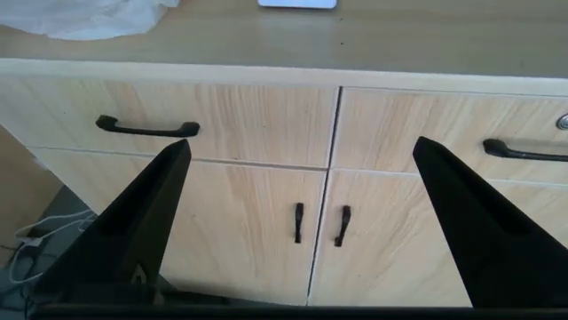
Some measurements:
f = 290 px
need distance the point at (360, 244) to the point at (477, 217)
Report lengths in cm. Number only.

58.7

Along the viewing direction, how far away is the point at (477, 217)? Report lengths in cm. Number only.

8.5

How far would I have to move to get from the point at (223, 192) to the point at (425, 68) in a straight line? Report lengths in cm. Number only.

34.9

